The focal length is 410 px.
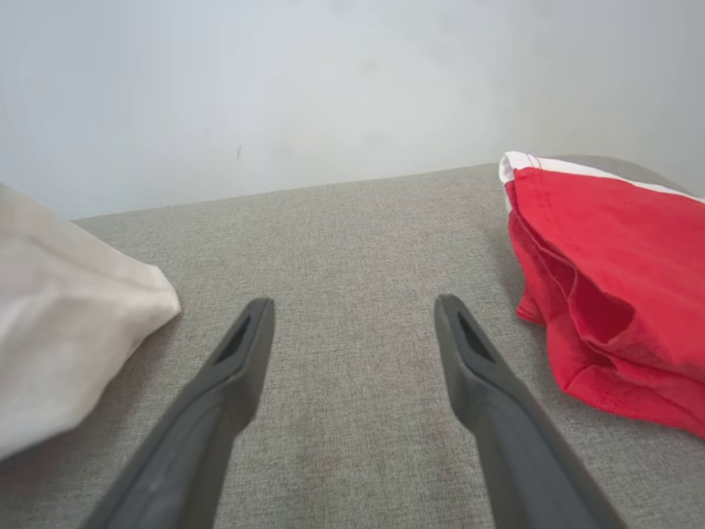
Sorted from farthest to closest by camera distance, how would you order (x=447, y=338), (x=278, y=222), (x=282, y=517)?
(x=278, y=222) > (x=282, y=517) > (x=447, y=338)

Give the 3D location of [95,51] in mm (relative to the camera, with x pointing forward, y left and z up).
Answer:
(483, 293, 242)

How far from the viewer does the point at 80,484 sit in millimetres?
158

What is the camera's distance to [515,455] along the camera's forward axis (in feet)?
0.220

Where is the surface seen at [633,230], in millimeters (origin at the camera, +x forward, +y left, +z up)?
(195, -139, 17)

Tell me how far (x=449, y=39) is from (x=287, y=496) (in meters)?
0.507

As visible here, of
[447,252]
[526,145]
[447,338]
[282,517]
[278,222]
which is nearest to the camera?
[447,338]

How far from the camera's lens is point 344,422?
0.172 m

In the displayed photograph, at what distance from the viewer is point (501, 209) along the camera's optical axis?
0.311 meters

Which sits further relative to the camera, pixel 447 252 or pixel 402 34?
pixel 402 34

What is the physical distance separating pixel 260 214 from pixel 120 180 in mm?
318

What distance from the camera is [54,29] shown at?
470 mm

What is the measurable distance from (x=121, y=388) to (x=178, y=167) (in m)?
0.421

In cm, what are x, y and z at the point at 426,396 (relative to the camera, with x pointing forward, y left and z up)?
(17.9, -3.4, -6.0)

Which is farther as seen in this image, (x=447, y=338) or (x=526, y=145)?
(x=526, y=145)

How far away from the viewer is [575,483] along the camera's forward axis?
2.34 inches

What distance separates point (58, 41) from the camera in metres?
0.476

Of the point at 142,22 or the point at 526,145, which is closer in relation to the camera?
the point at 142,22

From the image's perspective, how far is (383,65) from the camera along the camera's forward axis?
500 millimetres

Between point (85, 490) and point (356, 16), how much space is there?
0.499 meters

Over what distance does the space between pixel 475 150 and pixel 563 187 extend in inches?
14.16

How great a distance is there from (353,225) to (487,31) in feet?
1.093

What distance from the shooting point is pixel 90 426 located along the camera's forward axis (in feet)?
0.591
